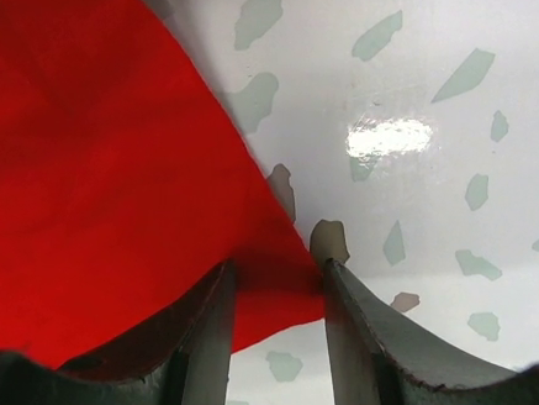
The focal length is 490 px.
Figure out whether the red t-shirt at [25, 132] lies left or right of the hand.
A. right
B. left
B.
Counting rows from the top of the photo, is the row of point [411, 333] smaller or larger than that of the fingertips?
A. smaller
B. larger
B.
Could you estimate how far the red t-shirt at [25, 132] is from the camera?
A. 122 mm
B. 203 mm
A.
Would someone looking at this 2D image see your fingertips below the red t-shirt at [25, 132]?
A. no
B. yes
B.
